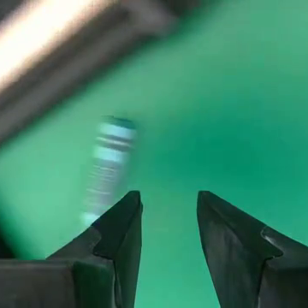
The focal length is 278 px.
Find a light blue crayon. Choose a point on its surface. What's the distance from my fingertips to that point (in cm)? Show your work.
Where the fingertips would meet: pixel (169, 205), depth ≈ 11.0 cm
Light blue crayon: pixel (110, 162), depth ≈ 14.5 cm
Forward = object depth − fingertip depth = 14.5 − 11.0 = 3.5 cm
Right of the fingertips ≈ -2.7 cm
Down from the fingertips ≈ -1.6 cm
Total distance = √(forward² + right² + down²) = √(3.5² + (-2.7)² + (-1.6)²) = 4.7 cm
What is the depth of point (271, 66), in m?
0.118
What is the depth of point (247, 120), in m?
0.125
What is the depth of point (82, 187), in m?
0.152
